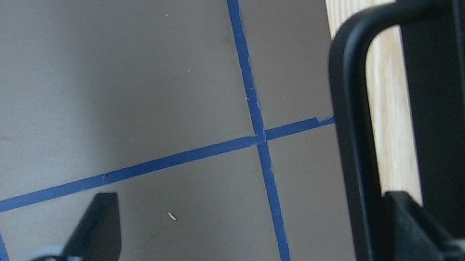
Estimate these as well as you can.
To touch the handle bar at (351,156), the robot must shift its gripper 3.1 cm right, 2.5 cm up and 1.8 cm back.
